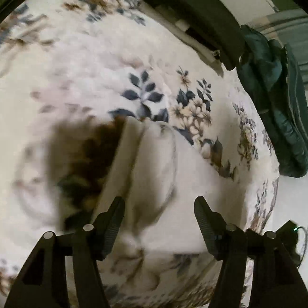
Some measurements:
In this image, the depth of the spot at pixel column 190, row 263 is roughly 21.7 cm.
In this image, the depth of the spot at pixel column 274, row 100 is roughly 36.4 cm.
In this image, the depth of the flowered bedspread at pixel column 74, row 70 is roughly 14.0 cm.
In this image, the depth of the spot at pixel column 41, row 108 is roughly 11.9 cm.
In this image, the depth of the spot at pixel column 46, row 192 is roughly 11.9 cm.
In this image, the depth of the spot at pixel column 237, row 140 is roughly 33.8 cm.
